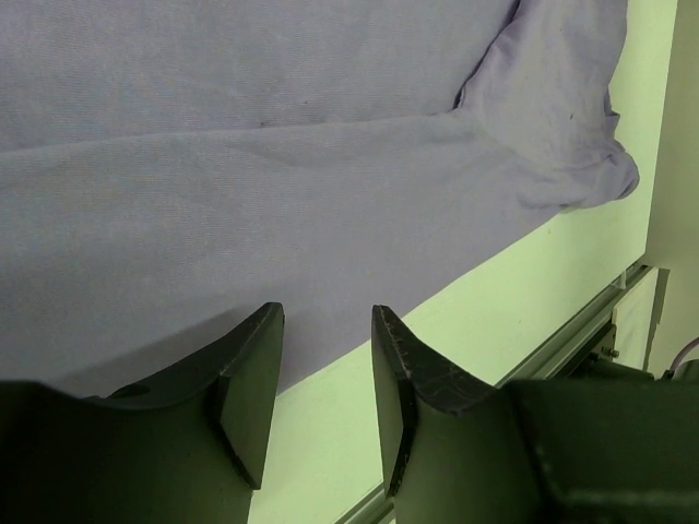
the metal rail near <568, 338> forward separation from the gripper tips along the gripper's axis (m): 0.14
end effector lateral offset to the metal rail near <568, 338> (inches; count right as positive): 9
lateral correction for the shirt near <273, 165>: left
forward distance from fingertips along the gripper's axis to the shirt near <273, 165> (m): 0.05
